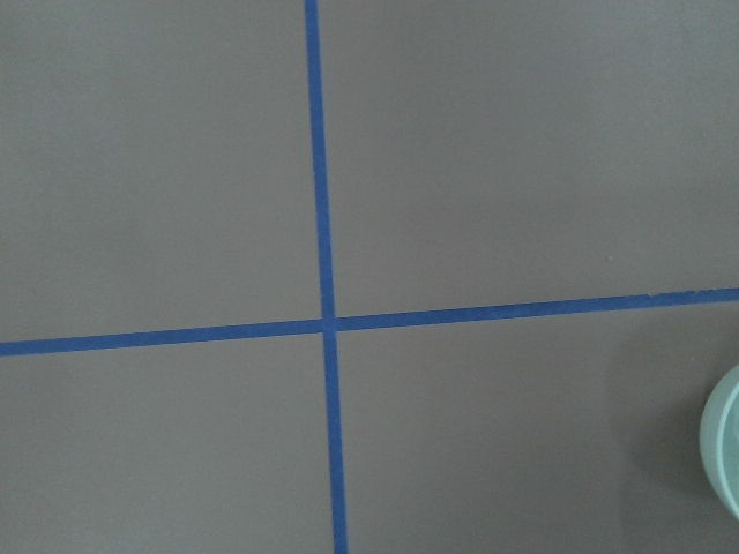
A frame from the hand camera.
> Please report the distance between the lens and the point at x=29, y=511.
about 15.2 inches
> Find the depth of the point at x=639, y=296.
about 15.4 inches
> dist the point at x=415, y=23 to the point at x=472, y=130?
about 3.7 inches
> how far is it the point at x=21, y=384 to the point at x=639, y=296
about 18.0 inches
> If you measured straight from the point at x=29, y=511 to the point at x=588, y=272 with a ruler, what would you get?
about 17.4 inches
